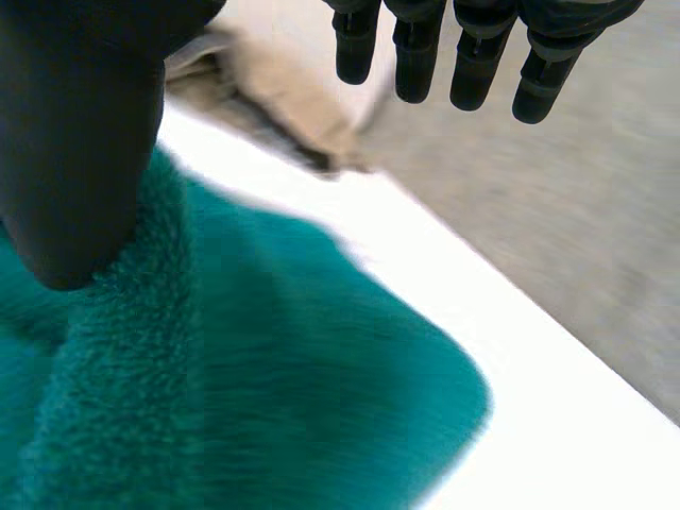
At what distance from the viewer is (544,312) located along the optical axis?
0.616m

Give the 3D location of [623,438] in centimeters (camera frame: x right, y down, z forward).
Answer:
(25.6, 16.7, 37.0)

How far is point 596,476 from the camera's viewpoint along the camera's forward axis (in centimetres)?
28.8

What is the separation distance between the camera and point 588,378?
0.462m

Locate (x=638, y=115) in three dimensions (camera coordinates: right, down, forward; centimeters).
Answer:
(41.4, -18.7, 56.8)

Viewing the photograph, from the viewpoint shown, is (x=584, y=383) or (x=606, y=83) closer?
(x=584, y=383)

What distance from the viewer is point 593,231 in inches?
23.31

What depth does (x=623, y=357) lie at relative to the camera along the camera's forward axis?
0.551 meters

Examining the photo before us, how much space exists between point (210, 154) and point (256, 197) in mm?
81

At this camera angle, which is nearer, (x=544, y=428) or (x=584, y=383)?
(x=544, y=428)

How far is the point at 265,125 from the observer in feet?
1.760

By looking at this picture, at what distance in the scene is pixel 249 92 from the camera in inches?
20.25

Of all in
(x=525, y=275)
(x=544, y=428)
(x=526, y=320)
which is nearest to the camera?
(x=544, y=428)

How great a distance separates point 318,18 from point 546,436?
75.6cm

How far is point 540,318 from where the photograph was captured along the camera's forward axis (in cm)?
57.2

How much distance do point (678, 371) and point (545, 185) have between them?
0.301m

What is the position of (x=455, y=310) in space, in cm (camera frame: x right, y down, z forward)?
(11.8, 5.9, 41.6)

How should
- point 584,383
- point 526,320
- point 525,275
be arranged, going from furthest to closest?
point 525,275 → point 526,320 → point 584,383

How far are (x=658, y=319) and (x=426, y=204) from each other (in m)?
0.403

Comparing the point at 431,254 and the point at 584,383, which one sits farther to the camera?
the point at 431,254

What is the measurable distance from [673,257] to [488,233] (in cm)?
25.1

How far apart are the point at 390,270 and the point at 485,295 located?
0.172m

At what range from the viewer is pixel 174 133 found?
43.5cm
